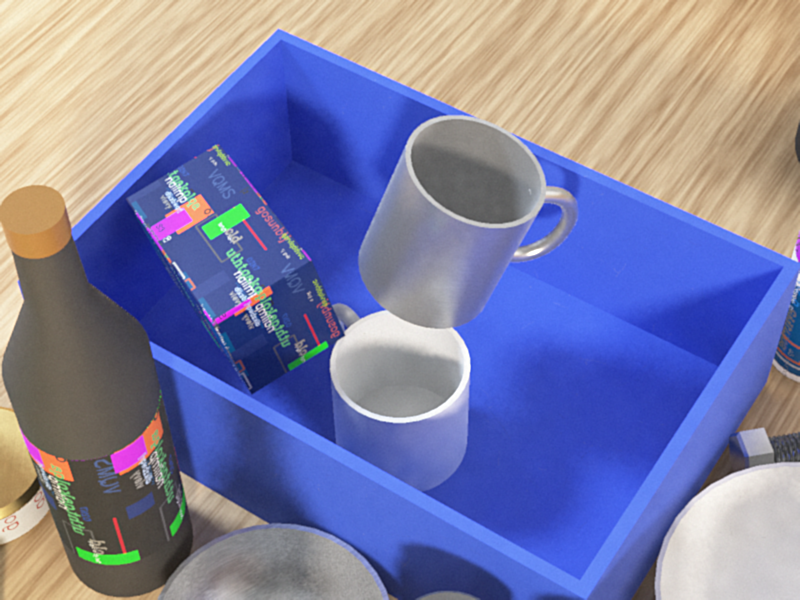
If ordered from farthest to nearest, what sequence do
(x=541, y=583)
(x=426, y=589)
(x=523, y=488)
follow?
1. (x=523, y=488)
2. (x=426, y=589)
3. (x=541, y=583)

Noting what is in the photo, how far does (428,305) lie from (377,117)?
0.179 meters

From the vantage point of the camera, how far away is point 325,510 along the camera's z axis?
2.908 feet

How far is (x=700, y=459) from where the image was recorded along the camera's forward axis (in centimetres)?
90.6

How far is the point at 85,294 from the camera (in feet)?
2.450

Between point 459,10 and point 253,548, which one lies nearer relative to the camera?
point 253,548

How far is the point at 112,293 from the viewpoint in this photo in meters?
0.996

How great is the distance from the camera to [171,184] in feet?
3.093

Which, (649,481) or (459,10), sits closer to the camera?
(649,481)

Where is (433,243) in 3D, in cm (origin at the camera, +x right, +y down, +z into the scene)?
(1.9, -3.2, 87.5)

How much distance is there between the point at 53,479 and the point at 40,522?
13.7 centimetres

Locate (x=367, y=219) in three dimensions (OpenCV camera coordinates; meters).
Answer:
(-0.023, -0.057, 1.095)

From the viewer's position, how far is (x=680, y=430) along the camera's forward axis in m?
0.842

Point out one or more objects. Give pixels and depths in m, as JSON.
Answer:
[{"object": "bottle", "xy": [90, 410], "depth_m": 0.771}, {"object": "mug", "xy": [401, 386], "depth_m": 1.001}]

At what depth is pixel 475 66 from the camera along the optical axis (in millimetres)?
1194

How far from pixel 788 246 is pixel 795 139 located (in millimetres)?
98

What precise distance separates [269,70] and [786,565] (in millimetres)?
460

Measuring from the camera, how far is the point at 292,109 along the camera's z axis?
1.087 meters
